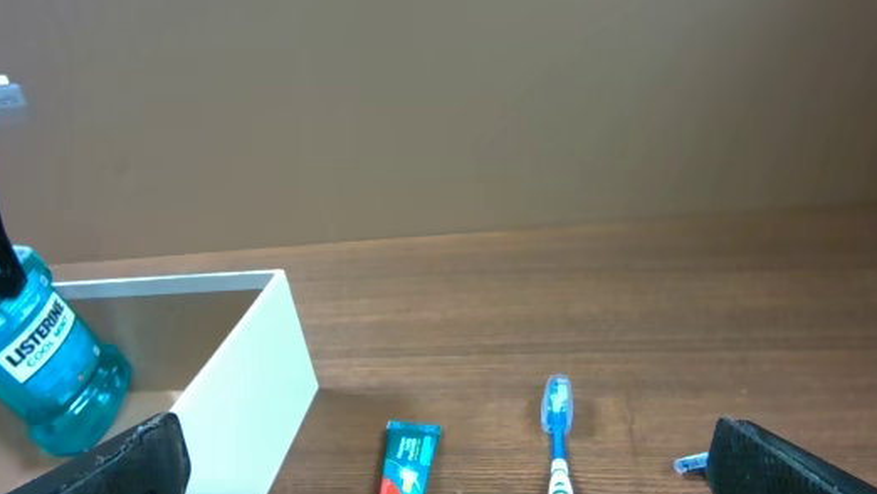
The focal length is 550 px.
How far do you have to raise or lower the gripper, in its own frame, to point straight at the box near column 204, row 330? 14.7cm down
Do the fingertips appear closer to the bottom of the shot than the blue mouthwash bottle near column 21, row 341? yes
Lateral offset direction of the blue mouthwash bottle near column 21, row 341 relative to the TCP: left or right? left
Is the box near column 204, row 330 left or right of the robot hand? left
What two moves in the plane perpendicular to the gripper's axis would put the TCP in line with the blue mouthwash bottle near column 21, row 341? 25.9cm left, 11.3cm down
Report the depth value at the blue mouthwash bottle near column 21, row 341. roughly 31.5cm
